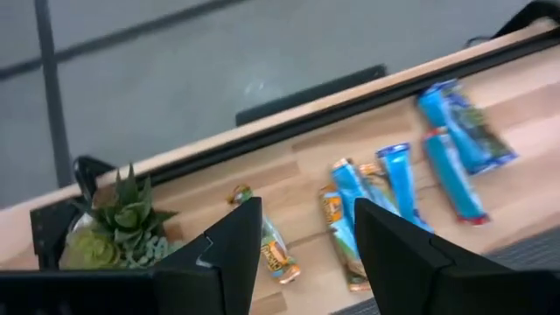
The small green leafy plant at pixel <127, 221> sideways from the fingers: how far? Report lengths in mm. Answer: I'd say 174 mm left.
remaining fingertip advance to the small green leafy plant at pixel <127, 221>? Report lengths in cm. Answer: About 15.9 cm.
